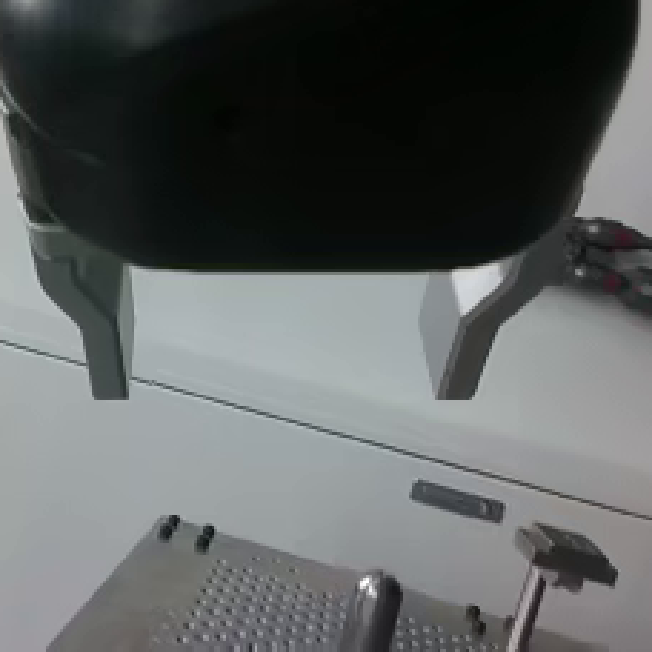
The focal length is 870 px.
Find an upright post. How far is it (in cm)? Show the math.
Position in the image: (376, 610)
Opposite edges: (347, 608), (397, 620)
Apparent span = √((397 - 347)² + (620 - 608)²) = 51 px
Physical span ≈ 1.2 cm
Depth = focal length · physical span / apparent span = 870 · 1.2 / 51 = 20.5 cm
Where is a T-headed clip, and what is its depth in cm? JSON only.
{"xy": [564, 559], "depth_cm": 46.4}
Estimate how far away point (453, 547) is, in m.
1.117
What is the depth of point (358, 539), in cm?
113.9
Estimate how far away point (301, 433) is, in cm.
114.6
